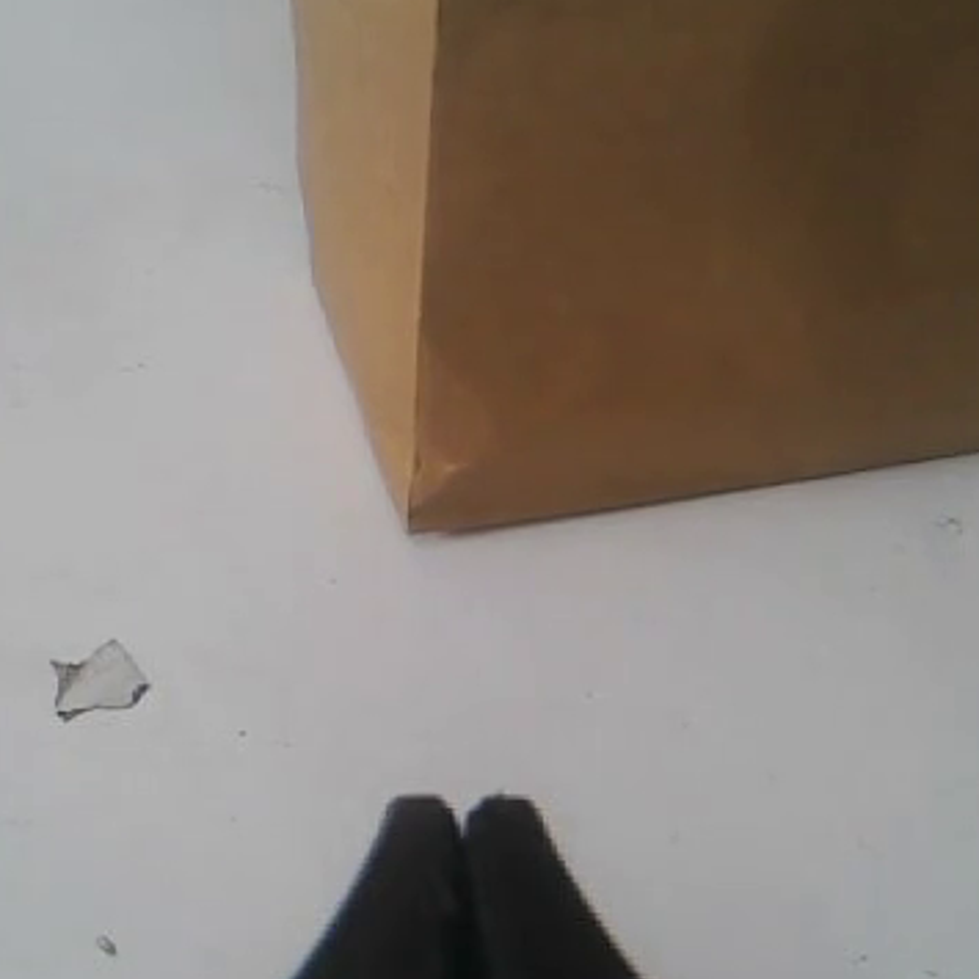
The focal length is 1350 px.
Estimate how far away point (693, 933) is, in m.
0.260
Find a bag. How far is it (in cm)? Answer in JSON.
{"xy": [751, 213], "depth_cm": 30.1}
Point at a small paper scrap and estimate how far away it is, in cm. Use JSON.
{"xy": [97, 679], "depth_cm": 30.6}
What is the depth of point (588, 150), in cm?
28.1
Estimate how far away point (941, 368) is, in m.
0.350
